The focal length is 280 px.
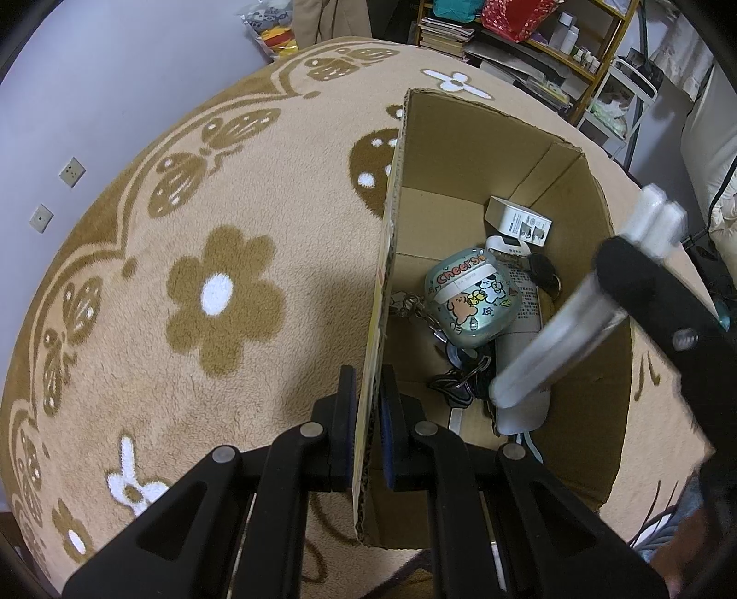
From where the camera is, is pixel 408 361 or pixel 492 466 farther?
pixel 408 361

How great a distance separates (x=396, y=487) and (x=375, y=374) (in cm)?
4.4

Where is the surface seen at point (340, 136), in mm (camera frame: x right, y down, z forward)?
(-26, -174, 264)

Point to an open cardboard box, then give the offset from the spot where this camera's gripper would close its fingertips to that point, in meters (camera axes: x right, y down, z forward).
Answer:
[581,221], offset (0.157, -0.092, 0.025)

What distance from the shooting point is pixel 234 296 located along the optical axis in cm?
20.9

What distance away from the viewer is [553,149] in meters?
0.15

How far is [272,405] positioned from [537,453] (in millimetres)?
199

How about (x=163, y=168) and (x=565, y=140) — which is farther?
(x=163, y=168)

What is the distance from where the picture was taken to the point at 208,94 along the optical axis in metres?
0.45

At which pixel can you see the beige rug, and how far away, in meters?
(221,295), 0.209 meters

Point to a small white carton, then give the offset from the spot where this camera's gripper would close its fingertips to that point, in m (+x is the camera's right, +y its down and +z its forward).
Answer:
(518, 221), offset (0.119, -0.096, 0.060)

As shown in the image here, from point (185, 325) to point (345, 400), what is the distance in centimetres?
17.7

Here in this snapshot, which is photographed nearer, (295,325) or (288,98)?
(295,325)

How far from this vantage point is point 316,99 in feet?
0.95

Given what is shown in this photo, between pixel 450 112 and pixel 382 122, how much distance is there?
147 mm

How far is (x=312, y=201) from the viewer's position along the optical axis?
0.24 m

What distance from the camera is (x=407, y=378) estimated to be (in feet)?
0.64

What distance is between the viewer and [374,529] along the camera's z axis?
0.521 feet

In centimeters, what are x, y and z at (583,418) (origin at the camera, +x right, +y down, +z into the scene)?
(14.0, 7.5, 13.0)

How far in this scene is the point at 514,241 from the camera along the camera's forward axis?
19.4 cm
